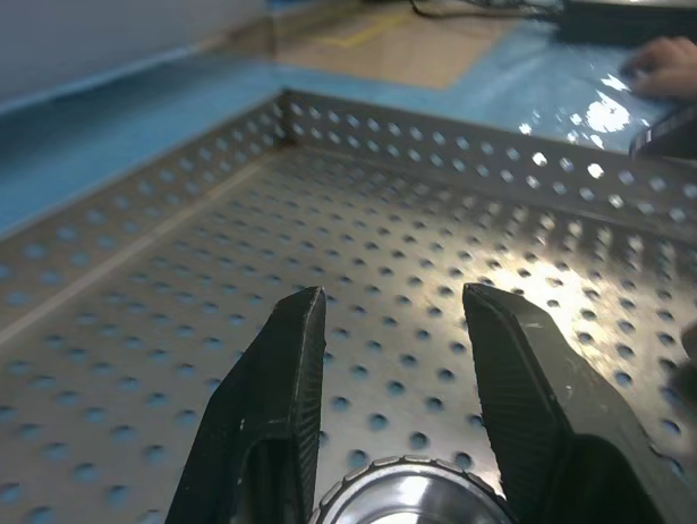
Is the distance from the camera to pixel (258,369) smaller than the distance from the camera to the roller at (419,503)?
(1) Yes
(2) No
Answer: 1
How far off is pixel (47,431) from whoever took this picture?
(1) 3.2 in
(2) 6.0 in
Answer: 2
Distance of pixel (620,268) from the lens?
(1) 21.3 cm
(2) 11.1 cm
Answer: 1
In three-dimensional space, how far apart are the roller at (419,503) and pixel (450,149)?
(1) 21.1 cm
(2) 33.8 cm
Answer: 1
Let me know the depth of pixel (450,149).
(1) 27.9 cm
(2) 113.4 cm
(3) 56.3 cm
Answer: 1
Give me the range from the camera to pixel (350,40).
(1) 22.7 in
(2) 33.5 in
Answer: 1
